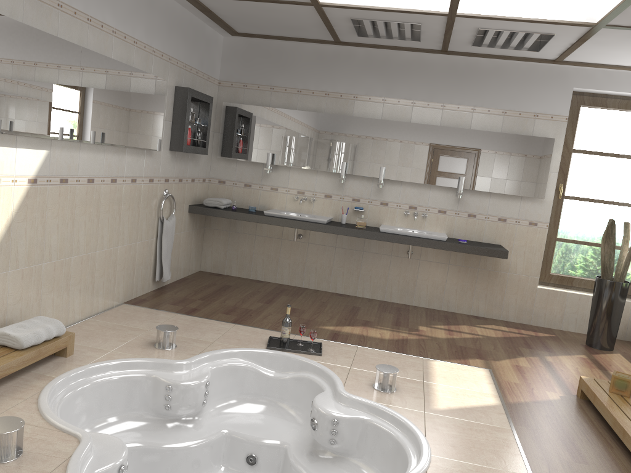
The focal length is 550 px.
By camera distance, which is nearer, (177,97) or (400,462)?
(400,462)

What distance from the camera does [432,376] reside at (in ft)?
12.5

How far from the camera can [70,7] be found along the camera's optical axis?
3416mm

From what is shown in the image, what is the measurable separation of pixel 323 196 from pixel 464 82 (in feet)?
6.07

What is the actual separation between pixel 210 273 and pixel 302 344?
2.41 m

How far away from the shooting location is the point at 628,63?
4907 millimetres

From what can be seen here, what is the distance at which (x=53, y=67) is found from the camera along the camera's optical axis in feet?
10.6

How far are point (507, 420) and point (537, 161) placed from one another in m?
3.04

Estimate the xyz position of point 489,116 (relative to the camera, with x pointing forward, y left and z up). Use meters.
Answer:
(5.51, -1.76, 1.21)

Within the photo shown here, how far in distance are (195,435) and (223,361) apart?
0.52 m

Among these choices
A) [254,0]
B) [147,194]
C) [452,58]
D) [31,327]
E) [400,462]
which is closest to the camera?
[400,462]

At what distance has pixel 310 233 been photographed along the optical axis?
597 cm

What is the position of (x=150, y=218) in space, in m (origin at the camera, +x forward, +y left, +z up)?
(4.87, 1.47, 0.16)

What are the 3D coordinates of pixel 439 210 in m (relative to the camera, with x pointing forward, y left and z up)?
(5.70, -1.29, 0.27)

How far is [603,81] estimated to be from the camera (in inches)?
208

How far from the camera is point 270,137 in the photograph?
5.86 meters

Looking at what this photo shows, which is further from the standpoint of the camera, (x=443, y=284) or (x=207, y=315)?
(x=443, y=284)

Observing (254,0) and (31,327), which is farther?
(254,0)

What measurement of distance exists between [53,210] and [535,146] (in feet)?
14.3

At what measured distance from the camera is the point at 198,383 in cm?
335

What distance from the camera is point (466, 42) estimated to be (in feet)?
16.1

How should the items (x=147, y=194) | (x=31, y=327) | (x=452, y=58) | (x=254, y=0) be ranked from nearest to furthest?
(x=31, y=327), (x=254, y=0), (x=147, y=194), (x=452, y=58)

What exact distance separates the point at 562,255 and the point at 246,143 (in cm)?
355
